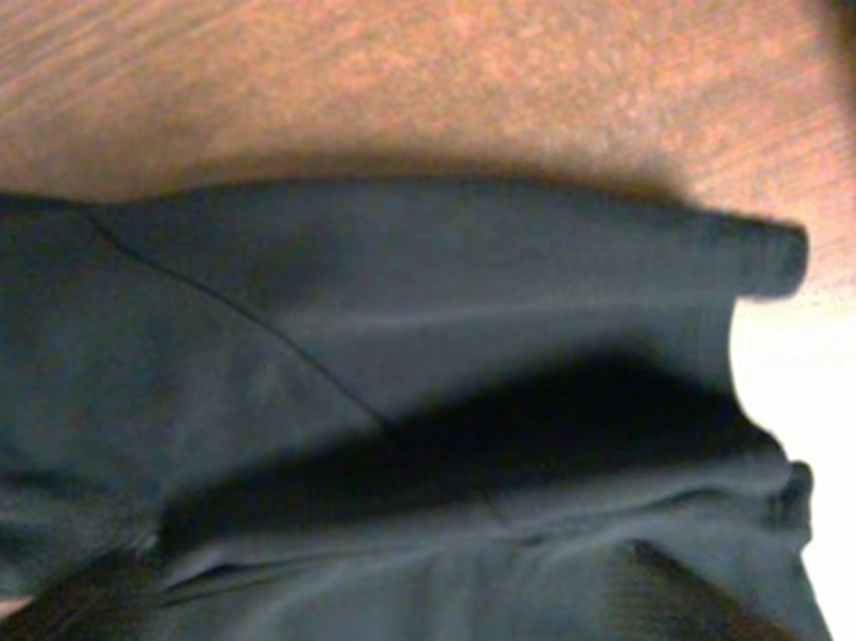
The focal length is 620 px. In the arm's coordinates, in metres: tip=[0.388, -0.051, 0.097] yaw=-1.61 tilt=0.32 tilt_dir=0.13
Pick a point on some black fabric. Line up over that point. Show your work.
Black fabric: at (370, 385)
Going straight down, the gripper lands at: (403, 414)
Offset right in the picture ≈ -0.010 m
Offset up in the picture ≈ 0.010 m
Picture right, in the arm's axes = (cos(yaw), sin(yaw)) = (cos(-1.61), sin(-1.61)) = (-0.039, -0.999)
Picture up, in the arm's axes = (-sin(yaw), cos(yaw)) = (0.999, -0.039)
Move = offset right × picture right + offset up × picture up = -0.010 × (-0.039, -0.999) + 0.010 × (0.999, -0.039) = (0.010, 0.010) m
New position = tip + move = (0.388, -0.051) + (0.010, 0.010) = (0.398, -0.041) m
Distance to move = √(0.010² + 0.010²) = 0.014 m
Lined up already (within 0.02 m)? 0.014 < 0.02, so yes
